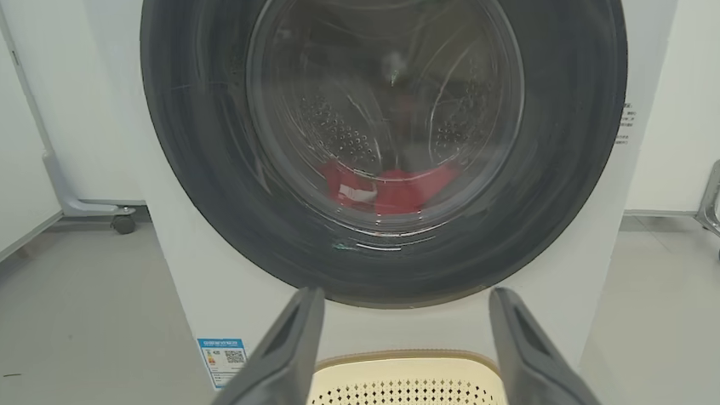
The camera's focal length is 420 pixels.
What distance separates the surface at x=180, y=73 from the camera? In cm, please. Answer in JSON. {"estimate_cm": 44.2}
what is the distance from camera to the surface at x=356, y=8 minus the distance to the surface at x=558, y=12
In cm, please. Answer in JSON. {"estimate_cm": 7.8}
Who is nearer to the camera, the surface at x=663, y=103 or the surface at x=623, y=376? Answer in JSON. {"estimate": "surface at x=623, y=376"}
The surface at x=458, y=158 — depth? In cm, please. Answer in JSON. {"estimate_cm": 51.1}
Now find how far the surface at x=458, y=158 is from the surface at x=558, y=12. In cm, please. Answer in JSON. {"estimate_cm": 18.8}
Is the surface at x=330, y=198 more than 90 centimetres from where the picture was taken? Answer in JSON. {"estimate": false}
